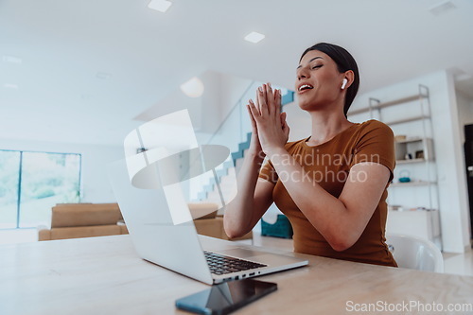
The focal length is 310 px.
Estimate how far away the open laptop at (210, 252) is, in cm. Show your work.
Opposite edges: (108, 166), (290, 269)
Actual size ≈ 37.7 cm
Apparent size = √((290 - 108)² + (269 - 166)²) = 209 px
Distance = focal length · actual size / apparent size = 310 · 37.7 / 209 = 55.9 cm
